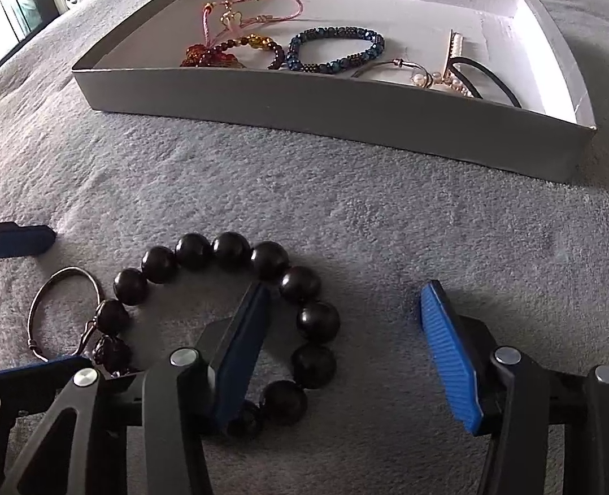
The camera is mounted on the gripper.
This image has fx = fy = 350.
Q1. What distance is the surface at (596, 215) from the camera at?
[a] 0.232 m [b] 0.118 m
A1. b

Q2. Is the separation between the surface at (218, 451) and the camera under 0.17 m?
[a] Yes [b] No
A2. a

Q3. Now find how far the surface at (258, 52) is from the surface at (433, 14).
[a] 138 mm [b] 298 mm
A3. a

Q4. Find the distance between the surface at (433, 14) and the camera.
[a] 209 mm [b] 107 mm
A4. a

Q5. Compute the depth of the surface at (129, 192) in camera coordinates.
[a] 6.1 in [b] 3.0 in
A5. a

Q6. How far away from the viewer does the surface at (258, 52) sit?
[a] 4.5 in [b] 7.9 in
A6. b

